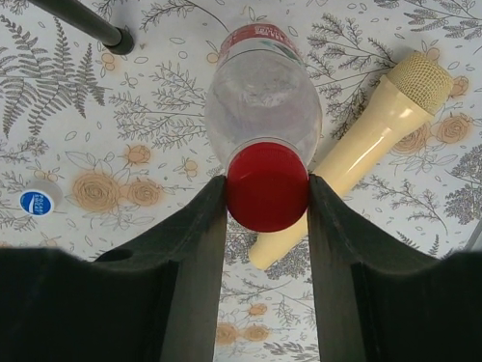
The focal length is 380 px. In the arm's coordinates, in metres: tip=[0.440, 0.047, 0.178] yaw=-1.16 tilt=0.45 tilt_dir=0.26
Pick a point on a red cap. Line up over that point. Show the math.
Red cap: at (266, 174)
Where the gripper would land: (268, 183)
Gap right in the picture ≈ -0.002 m
Gap up in the picture ≈ 0.013 m
Picture right, in the arm's axes = (cos(yaw), sin(yaw)) = (cos(-1.16), sin(-1.16)) = (0.399, -0.917)
Picture up, in the arm's axes = (-sin(yaw), cos(yaw)) = (0.917, 0.399)
Move = gap right * picture right + gap up * picture up = -0.002 * (0.399, -0.917) + 0.013 * (0.917, 0.399) = (0.011, 0.007) m
New position = tip + move = (0.440, 0.047) + (0.011, 0.007) = (0.451, 0.054) m
Length of the move = sqrt(0.011^2 + 0.007^2) = 0.013 m
Already lined up (within 0.02 m)? 0.013 < 0.02, so yes
